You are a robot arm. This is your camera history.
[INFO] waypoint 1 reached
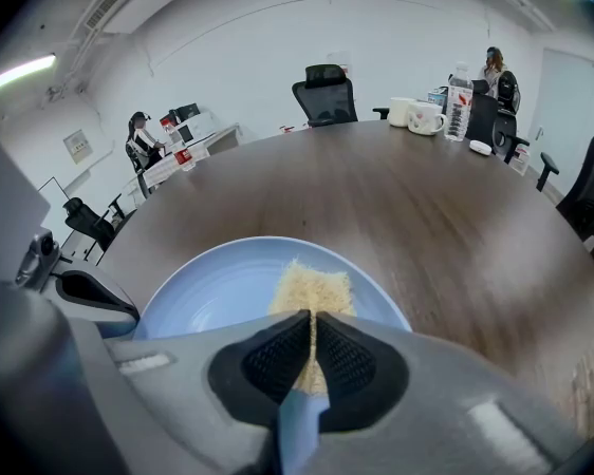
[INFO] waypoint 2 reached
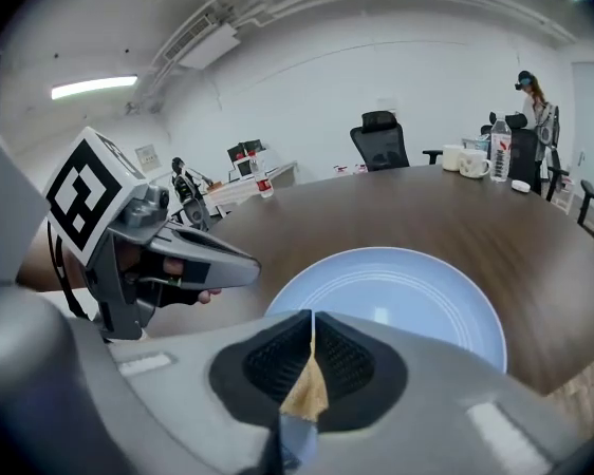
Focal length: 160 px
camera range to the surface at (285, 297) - 8.4 inches.
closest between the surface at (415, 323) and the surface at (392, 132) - The surface at (415, 323).
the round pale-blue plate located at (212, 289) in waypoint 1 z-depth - 6.4 inches.
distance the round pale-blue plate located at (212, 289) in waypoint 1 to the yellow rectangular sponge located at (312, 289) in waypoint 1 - 4.4 inches.
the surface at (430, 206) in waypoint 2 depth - 12.6 inches.
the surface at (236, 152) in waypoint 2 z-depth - 92.5 inches.
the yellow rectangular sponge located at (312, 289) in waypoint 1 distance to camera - 5.1 inches.
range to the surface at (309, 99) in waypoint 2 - 85.2 inches.
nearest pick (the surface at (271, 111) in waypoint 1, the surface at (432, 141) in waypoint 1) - The surface at (432, 141) in waypoint 1.
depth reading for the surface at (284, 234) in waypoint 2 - 16.7 inches.
